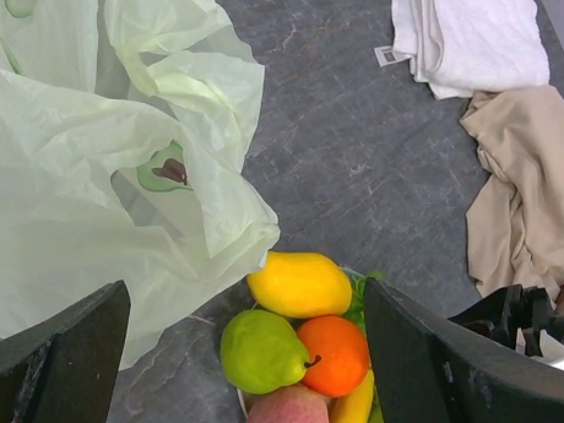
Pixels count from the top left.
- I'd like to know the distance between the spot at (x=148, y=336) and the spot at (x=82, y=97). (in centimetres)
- about 12.6 cm
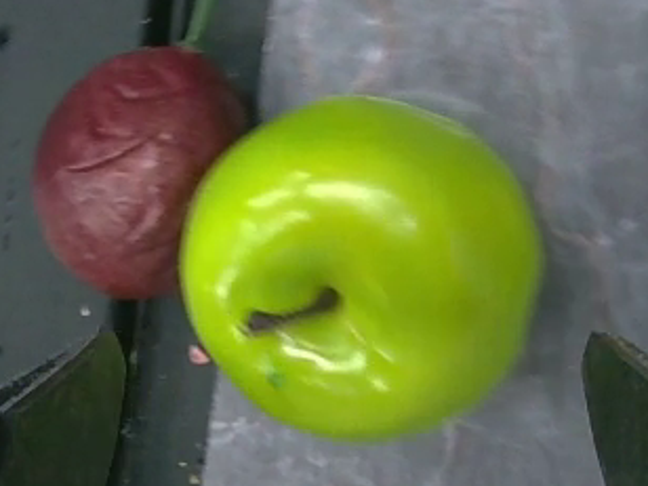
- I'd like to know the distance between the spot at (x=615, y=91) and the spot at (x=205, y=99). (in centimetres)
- about 10.4 cm
